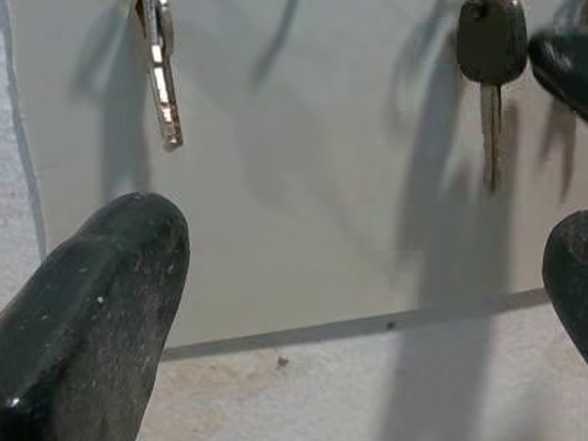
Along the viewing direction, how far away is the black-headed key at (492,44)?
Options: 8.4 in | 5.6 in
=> 8.4 in
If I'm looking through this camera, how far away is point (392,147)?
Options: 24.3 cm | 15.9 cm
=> 24.3 cm
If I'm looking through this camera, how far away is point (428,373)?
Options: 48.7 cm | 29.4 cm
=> 29.4 cm
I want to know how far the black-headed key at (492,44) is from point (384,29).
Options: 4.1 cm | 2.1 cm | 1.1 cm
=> 4.1 cm
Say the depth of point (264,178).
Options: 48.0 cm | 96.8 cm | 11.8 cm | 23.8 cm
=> 23.8 cm
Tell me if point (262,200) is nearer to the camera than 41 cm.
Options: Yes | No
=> Yes
